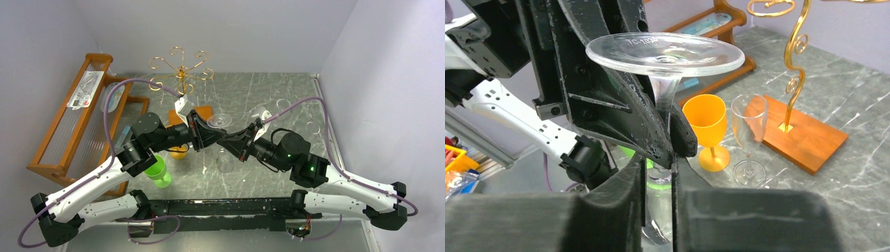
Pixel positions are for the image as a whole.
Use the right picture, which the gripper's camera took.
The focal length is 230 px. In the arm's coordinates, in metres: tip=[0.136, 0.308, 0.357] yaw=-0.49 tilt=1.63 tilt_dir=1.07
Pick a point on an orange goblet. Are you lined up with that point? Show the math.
Orange goblet: at (704, 118)
Spot straight below the gripper: (662, 153)
Error right in the picture ≈ 0.018 m
Error up in the picture ≈ 0.247 m
Picture right, in the arm's axes = (cos(yaw), sin(yaw)) = (cos(-0.49), sin(-0.49)) = (0.882, -0.471)
Picture up, in the arm's axes = (-sin(yaw), cos(yaw)) = (0.471, 0.882)
Move = error right × picture right + error up × picture up = 0.018 × (0.882, -0.471) + 0.247 × (0.471, 0.882) = (0.132, 0.209) m
Target = tip + move = (0.136, 0.308) + (0.132, 0.209) = (0.268, 0.517) m
Length of the move = √(0.132² + 0.209²) = 0.247 m
Lined up (within 0.02 m)? 0.247 ≥ 0.02, so no
